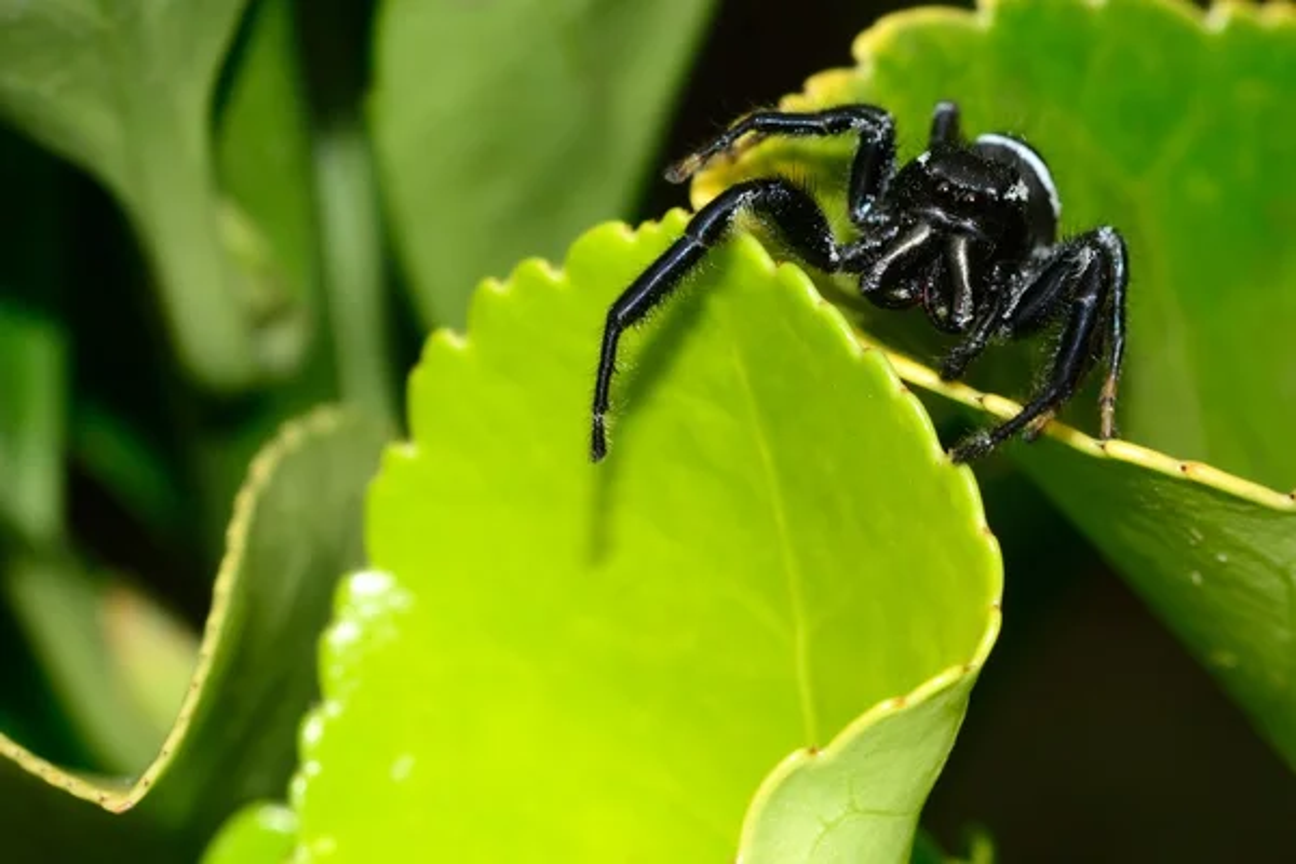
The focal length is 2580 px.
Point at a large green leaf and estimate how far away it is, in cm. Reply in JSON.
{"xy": [651, 588], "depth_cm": 8.6}
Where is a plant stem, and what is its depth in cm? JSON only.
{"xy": [353, 266], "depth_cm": 11.0}
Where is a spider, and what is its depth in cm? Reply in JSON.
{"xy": [921, 253], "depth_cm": 10.1}
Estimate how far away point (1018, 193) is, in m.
0.10
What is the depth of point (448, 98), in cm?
10.2
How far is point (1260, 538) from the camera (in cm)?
8.0
